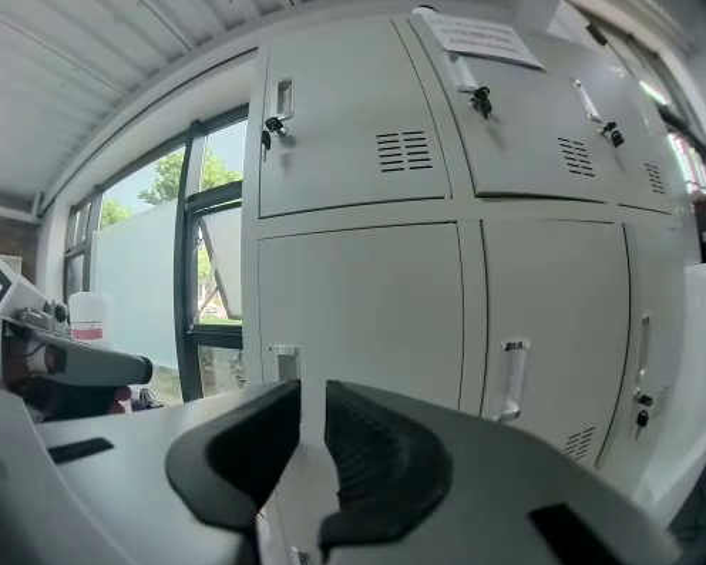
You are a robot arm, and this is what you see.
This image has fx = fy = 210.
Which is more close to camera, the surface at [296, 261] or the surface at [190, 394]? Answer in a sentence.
The surface at [296, 261] is in front.
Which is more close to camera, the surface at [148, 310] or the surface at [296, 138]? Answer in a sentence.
The surface at [296, 138] is in front.
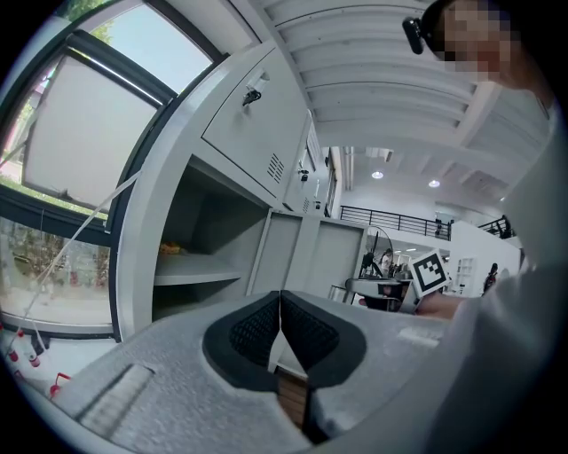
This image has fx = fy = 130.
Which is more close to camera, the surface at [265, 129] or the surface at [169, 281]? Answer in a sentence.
The surface at [169, 281] is in front.
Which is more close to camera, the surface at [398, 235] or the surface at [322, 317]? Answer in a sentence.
The surface at [322, 317] is in front.
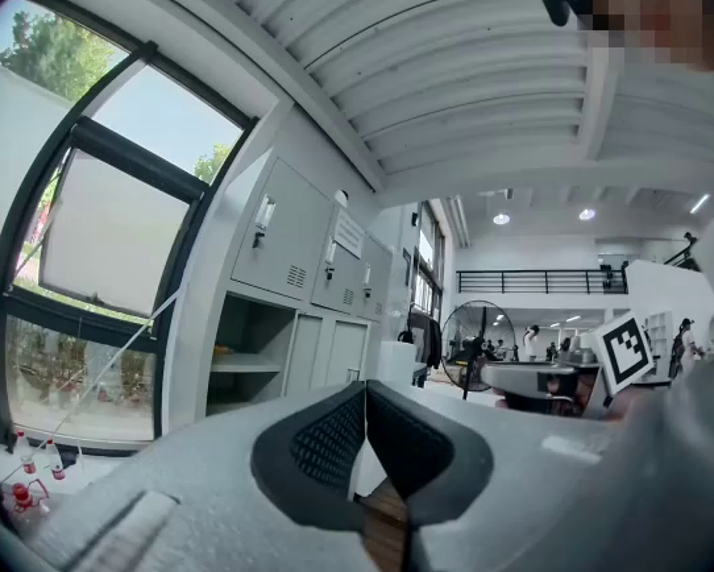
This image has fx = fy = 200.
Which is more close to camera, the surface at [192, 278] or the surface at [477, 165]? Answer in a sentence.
The surface at [192, 278] is in front.
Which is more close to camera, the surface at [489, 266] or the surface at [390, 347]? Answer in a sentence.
The surface at [390, 347] is in front.
